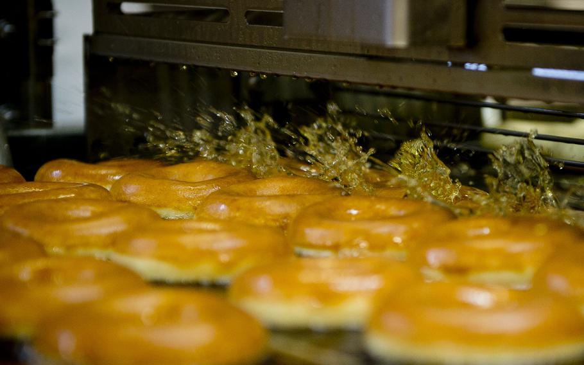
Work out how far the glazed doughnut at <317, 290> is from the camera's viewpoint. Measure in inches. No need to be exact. about 24 inches
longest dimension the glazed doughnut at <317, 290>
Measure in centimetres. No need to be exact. about 9 centimetres
